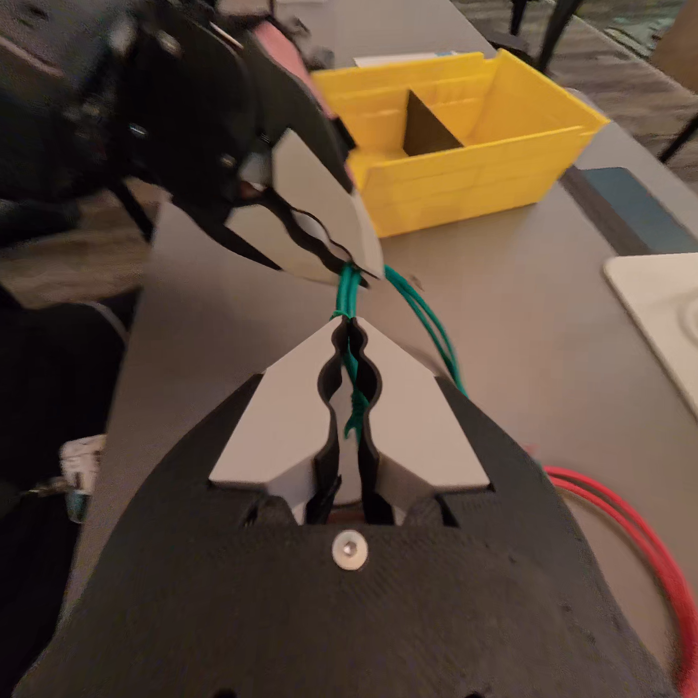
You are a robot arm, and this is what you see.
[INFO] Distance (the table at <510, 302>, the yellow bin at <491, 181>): 15 centimetres
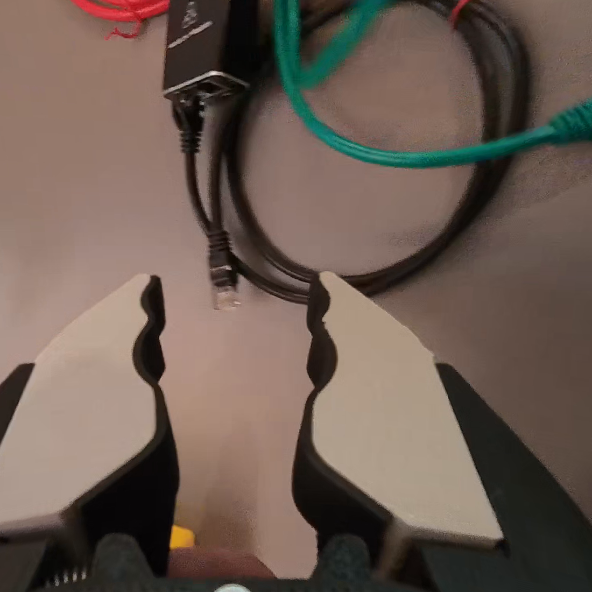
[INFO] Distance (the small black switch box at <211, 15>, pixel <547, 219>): 17 centimetres
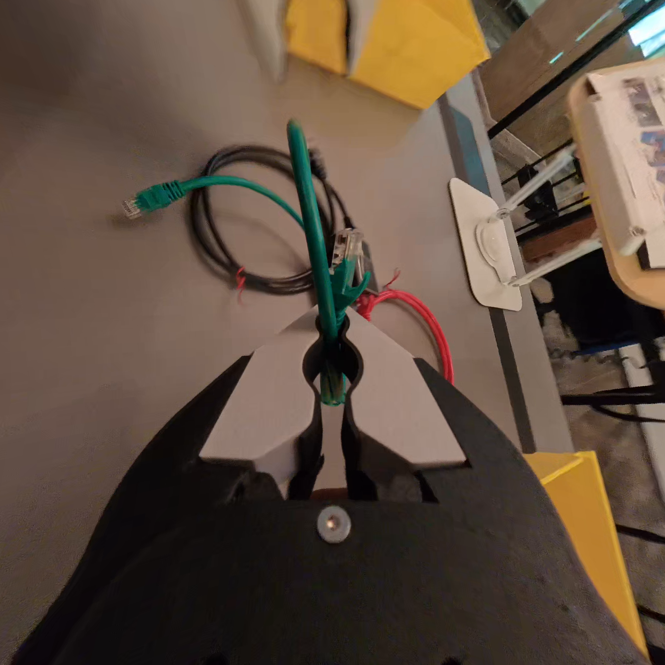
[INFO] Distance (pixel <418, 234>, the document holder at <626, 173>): 23 centimetres
